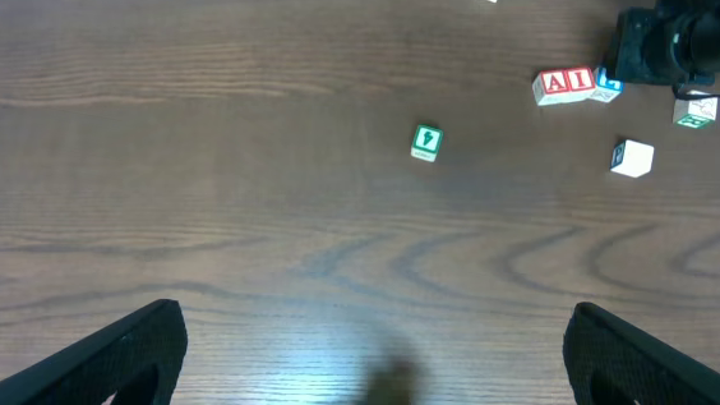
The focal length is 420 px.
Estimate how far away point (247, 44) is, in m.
0.553
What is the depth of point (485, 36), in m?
0.536
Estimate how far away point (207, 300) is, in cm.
46.8
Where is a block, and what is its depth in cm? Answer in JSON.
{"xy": [632, 156], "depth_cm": 45.5}
